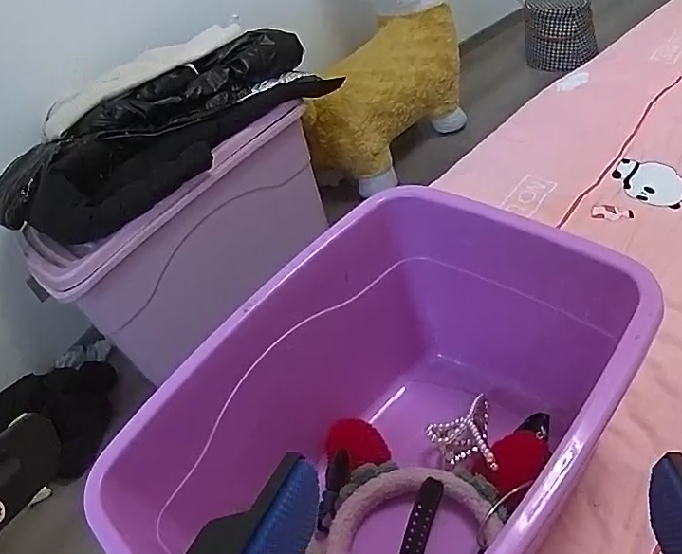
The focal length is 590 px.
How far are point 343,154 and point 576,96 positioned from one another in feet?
2.67

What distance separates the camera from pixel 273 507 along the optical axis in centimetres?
10.5

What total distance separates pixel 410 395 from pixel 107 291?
2.533 feet

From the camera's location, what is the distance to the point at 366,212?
473mm

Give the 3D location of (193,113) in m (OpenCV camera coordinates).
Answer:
(-0.329, -0.350, 1.204)

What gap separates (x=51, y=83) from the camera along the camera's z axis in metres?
1.34

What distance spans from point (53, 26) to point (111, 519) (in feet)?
4.55

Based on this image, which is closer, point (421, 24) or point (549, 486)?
point (549, 486)

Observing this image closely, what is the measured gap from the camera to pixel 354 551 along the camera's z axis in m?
0.45

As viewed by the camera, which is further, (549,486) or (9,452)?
(549,486)

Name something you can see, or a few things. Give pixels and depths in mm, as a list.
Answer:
- black strap (420,545): 425 mm
- purple plastic bin (615,270): 361 mm
- beige fuzzy headband (354,517): 454 mm

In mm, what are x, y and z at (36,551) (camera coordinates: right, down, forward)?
(-804, 635, 1199)

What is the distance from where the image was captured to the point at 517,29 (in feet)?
7.81

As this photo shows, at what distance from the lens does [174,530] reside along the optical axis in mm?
401

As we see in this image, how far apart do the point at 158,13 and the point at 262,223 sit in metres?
0.72

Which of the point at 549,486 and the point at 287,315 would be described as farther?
the point at 287,315

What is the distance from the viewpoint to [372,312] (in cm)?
51.4

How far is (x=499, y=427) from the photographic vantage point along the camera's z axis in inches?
19.65
